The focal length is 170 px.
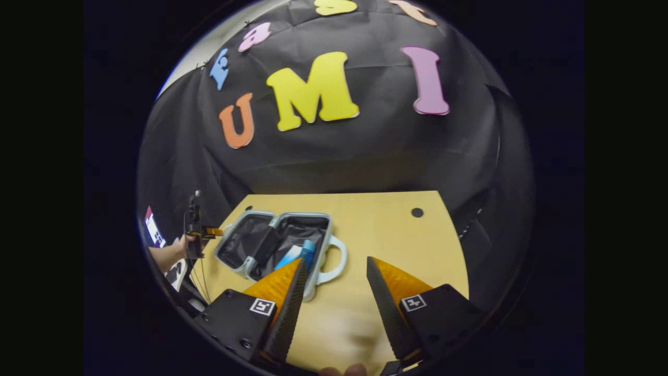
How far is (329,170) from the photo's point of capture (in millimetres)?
735

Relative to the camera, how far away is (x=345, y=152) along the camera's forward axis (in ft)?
2.183

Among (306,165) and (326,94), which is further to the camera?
(306,165)

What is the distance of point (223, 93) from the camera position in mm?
462

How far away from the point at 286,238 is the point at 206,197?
0.571m

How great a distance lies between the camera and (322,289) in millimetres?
423

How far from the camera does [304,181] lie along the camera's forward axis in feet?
2.610

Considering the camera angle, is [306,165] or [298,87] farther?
[306,165]

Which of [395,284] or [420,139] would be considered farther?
[420,139]

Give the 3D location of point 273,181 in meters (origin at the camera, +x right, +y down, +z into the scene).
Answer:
(-0.292, -0.125, 0.795)

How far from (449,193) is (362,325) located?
73.1 cm

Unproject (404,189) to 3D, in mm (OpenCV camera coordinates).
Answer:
(323, -76, 733)

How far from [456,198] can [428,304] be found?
856 millimetres

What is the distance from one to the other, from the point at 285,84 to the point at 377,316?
0.906 m

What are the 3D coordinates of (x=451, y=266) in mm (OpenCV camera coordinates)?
(338, 203, 372)

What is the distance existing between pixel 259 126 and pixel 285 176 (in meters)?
0.295

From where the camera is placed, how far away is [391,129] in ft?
1.844

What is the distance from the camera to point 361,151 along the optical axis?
649mm

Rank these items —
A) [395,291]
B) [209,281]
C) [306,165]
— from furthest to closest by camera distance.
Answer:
1. [306,165]
2. [209,281]
3. [395,291]

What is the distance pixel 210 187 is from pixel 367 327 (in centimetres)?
92.5

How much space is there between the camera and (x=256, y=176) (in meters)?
0.766

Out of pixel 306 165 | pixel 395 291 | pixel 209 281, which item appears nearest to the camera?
pixel 395 291

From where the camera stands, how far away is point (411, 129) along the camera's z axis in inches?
21.36
